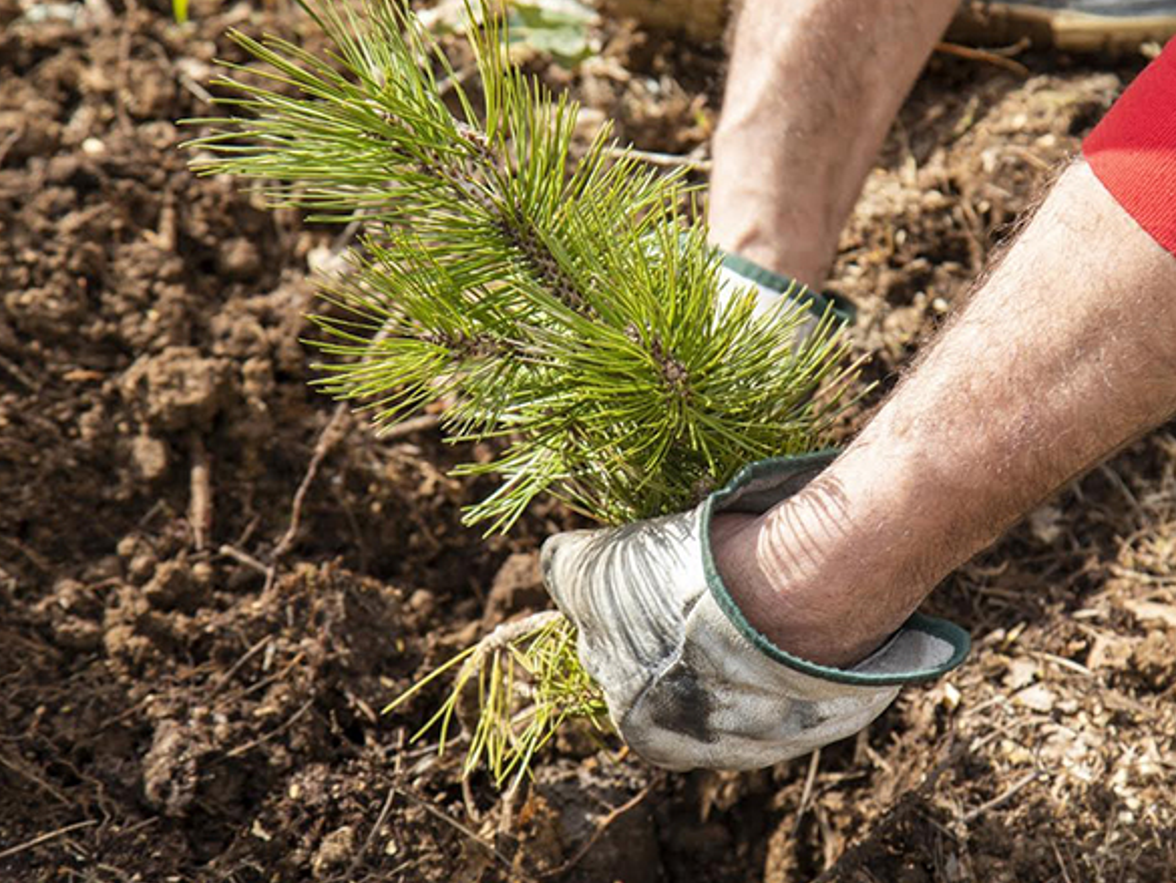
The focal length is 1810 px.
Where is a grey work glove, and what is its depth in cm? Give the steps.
Position in the image: (710, 642)
Edge pixels: (541, 566), (883, 707)
Apparent span = √((883 - 541)² + (707 - 566)²) = 370 px
Actual span ≈ 15.0 cm
Depth = focal length · actual span / apparent span = 1810 · 15.0 / 370 = 73.4 cm
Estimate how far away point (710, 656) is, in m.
0.717
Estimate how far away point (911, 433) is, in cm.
70.7
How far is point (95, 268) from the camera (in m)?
1.007
